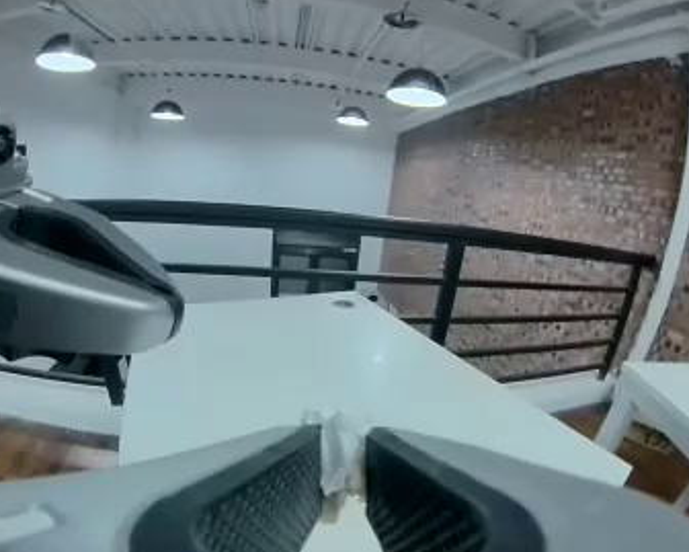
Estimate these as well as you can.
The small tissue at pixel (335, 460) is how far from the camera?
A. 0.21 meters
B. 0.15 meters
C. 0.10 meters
C
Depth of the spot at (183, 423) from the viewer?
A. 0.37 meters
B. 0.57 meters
A
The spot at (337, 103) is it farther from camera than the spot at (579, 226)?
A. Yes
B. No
A
